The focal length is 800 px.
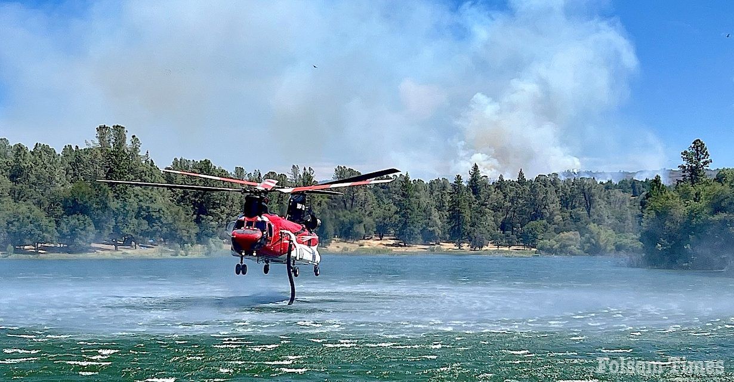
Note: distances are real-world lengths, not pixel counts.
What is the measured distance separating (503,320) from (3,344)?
3440cm

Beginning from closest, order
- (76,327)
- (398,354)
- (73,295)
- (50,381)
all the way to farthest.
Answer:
(50,381) → (398,354) → (76,327) → (73,295)

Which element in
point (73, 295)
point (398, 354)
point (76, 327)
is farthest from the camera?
point (73, 295)

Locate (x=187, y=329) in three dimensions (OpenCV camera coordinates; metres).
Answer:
(-11.88, 9.15, 53.34)

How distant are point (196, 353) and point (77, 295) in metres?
40.5

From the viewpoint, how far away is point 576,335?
52031 mm

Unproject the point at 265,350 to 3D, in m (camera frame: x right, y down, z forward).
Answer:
(-5.73, 9.01, 45.59)

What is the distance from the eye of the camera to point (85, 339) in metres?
48.5

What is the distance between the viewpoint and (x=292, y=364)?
1630 inches

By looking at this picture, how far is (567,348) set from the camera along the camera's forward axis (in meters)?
46.4

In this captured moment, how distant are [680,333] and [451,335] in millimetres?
15127

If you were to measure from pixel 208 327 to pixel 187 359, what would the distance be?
40.4 feet

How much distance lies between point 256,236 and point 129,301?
35350mm

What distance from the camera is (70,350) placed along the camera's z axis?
44.3 m

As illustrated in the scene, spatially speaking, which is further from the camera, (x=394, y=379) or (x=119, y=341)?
(x=119, y=341)

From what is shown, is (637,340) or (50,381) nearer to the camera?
(50,381)

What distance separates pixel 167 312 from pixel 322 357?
24.8m

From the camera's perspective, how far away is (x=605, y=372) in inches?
1558

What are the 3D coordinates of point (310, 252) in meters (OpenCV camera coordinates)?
(-3.70, 3.97, 52.28)

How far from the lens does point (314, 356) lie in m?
43.8

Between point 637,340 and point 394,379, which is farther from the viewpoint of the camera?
point 637,340

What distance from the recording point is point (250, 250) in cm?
4344

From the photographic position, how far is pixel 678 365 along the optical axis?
41.5 metres
